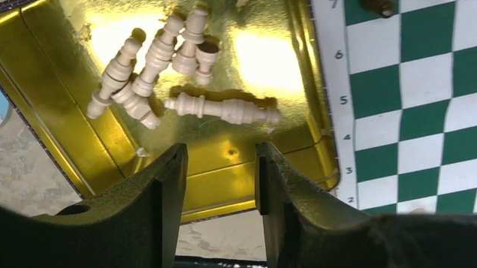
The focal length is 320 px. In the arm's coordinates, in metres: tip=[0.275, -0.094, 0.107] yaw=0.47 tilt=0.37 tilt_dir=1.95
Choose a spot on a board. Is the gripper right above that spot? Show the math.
Board: at (439, 72)
Going straight down, the gripper lands at: (225, 74)
Gap right in the image ≈ 0.155 m
Gap up in the image ≈ 0.001 m
Image right, in the arm's axes = (cos(yaw), sin(yaw)) = (cos(0.47), sin(0.47)) = (0.892, 0.453)
Image up, in the arm's axes = (-sin(yaw), cos(yaw)) = (-0.453, 0.892)
Move = gap right × image right + gap up × image up = 0.155 × (0.892, 0.453) + 0.001 × (-0.453, 0.892) = (0.138, 0.071) m
New position = tip + move = (0.275, -0.094) + (0.138, 0.071) = (0.413, -0.023) m
Length of the move = √(0.138² + 0.071²) = 0.155 m
Lined up (within 0.02 m)? 0.155 ≥ 0.02, so no
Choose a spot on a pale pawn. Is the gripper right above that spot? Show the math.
Pale pawn: at (236, 110)
Going straight down, the gripper lands at: (225, 74)
Gap right in the image ≈ 0.006 m
Gap up in the image ≈ -0.021 m
Image right, in the arm's axes = (cos(yaw), sin(yaw)) = (cos(0.47), sin(0.47)) = (0.892, 0.453)
Image up, in the arm's axes = (-sin(yaw), cos(yaw)) = (-0.453, 0.892)
Move = gap right × image right + gap up × image up = 0.006 × (0.892, 0.453) + (-0.021) × (-0.453, 0.892) = (0.015, -0.016) m
New position = tip + move = (0.275, -0.094) + (0.015, -0.016) = (0.290, -0.110) m
Length of the move = √(0.015² + (-0.016)²) = 0.022 m
Lined up (within 0.02 m)? 0.022 ≥ 0.02, so no
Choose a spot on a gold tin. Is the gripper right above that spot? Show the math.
Gold tin: at (46, 39)
Going straight down, the gripper lands at: (225, 74)
Gap right in the image ≈ -0.117 m
Gap up in the image ≈ 0.026 m
Image right, in the arm's axes = (cos(yaw), sin(yaw)) = (cos(0.47), sin(0.47)) = (0.892, 0.453)
Image up, in the arm's axes = (-sin(yaw), cos(yaw)) = (-0.453, 0.892)
Move = gap right × image right + gap up × image up = -0.117 × (0.892, 0.453) + 0.026 × (-0.453, 0.892) = (-0.116, -0.030) m
New position = tip + move = (0.275, -0.094) + (-0.116, -0.030) = (0.159, -0.124) m
Length of the move = √((-0.116)² + (-0.030)²) = 0.120 m
Lined up (within 0.02 m)? 0.120 ≥ 0.02, so no
